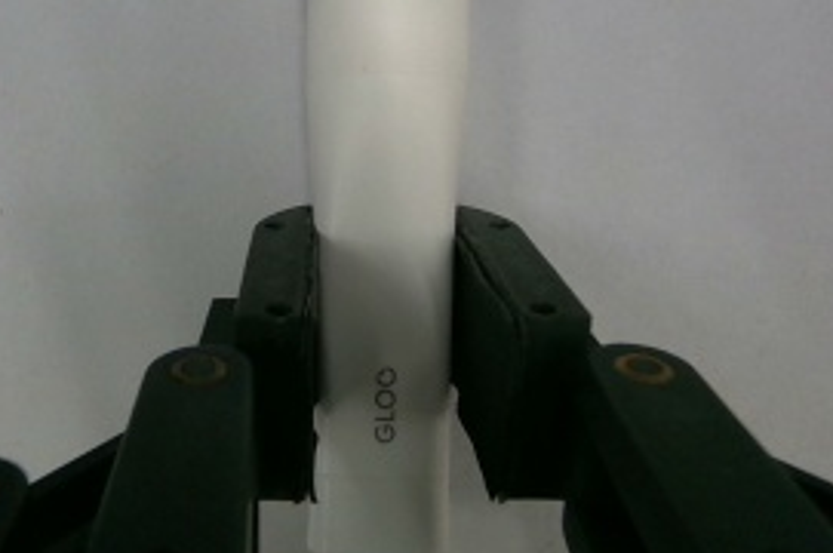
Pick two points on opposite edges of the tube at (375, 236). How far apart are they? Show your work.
Physical span ≈ 1.7 cm
Edges: (320, 234), (449, 239)
Apparent span = √((449 - 320)² + (239 - 234)²) = 129 px
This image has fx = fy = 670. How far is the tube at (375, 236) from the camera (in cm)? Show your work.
Distance from the camera = focal length · physical span / apparent span = 670 · 1.7 / 129 = 8.8 cm
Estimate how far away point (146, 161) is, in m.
0.115
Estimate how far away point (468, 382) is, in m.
0.086
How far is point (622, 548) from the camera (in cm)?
6.4
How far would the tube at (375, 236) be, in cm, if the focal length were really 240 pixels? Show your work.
Distance from the camera = focal length · physical span / apparent span = 240 · 1.7 / 129 = 3.2 cm
